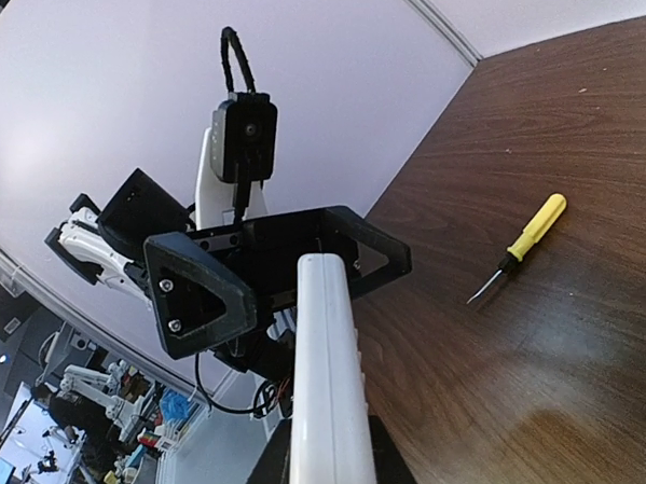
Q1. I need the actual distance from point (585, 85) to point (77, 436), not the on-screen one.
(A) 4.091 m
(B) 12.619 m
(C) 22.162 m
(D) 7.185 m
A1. A

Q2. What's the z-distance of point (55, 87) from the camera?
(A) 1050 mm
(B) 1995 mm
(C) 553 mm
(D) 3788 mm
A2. C

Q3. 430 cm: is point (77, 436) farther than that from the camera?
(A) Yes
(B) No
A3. B

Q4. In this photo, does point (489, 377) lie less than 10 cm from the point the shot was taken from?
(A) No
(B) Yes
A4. A

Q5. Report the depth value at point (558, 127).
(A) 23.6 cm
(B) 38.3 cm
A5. B

